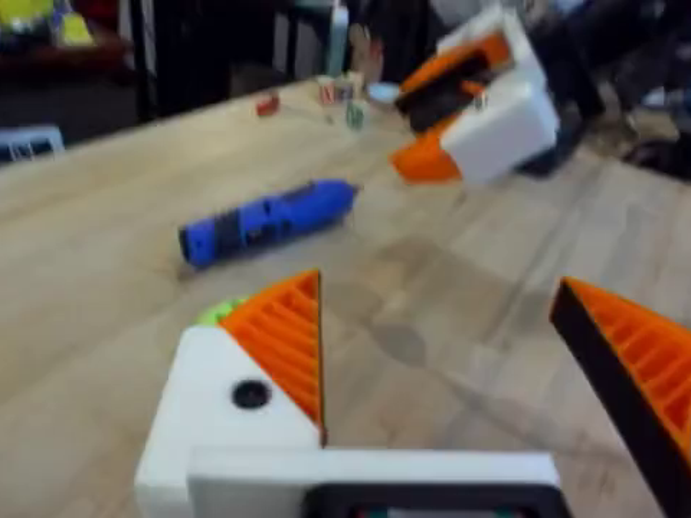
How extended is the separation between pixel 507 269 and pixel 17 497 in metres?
0.46

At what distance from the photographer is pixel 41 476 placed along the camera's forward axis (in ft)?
0.96

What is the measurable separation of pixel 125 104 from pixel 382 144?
8.740ft

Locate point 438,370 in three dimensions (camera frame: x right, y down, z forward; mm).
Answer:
(73, 88, 416)

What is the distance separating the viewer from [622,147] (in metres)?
1.50

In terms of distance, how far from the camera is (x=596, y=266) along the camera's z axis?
589mm

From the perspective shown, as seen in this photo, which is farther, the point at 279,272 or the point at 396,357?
the point at 279,272

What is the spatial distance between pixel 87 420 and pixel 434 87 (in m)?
0.34

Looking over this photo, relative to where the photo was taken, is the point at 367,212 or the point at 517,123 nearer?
the point at 517,123

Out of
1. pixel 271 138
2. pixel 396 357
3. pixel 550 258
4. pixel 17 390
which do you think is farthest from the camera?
pixel 271 138

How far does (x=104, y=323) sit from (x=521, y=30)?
35.4 cm

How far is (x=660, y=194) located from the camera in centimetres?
78.5

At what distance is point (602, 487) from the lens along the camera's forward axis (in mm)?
352

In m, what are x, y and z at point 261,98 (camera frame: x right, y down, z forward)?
(-0.144, -0.274, 0.891)

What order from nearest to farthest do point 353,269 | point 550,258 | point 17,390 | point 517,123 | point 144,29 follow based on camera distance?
point 517,123
point 17,390
point 353,269
point 550,258
point 144,29

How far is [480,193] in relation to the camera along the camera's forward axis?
0.70 meters

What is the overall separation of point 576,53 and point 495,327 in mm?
244

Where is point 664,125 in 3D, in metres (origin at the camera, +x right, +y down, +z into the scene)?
(0.891, -0.373, 1.529)

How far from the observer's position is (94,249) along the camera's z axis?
1.568 ft

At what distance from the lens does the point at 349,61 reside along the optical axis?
1096mm

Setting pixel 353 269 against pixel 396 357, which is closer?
pixel 396 357

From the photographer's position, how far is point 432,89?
407 millimetres

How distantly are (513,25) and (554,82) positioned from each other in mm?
42
